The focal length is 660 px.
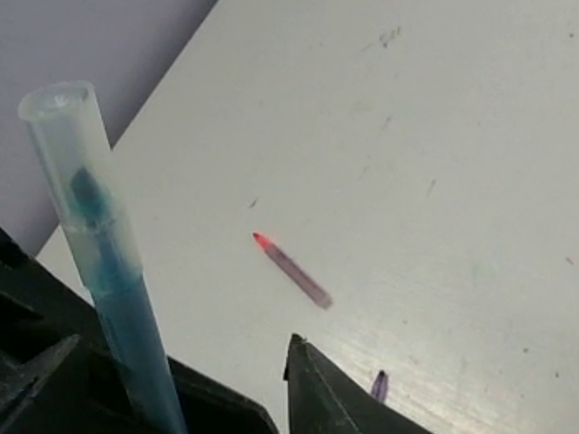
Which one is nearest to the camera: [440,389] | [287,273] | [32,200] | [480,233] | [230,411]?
[230,411]

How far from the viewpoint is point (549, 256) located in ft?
1.68

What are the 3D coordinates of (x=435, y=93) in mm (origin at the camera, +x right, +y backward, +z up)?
(130, -629, 111)

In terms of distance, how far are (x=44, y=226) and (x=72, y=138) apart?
68.2 cm

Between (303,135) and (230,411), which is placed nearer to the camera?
(230,411)

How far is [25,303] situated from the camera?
0.505ft

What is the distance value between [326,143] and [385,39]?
0.13m

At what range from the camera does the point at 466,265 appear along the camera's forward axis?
20.90 inches

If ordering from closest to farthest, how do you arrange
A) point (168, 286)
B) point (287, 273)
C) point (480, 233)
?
point (480, 233), point (287, 273), point (168, 286)

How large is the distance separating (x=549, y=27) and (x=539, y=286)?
25.1cm

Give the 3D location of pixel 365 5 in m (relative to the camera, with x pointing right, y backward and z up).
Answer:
(0.077, -0.721, 0.220)

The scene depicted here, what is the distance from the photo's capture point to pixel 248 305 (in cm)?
58.3

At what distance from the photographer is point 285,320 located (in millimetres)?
563

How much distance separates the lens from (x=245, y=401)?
161 mm

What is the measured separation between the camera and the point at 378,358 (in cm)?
51.6

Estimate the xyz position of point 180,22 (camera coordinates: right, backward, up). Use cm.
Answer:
(-13.6, -82.1, 24.0)

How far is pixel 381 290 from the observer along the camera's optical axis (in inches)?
21.44

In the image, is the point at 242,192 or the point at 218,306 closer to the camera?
the point at 218,306

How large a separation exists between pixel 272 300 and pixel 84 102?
0.48 meters

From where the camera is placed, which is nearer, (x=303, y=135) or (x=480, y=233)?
(x=480, y=233)

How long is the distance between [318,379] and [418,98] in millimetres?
547

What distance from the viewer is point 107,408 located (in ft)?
0.48

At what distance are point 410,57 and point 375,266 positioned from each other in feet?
0.74
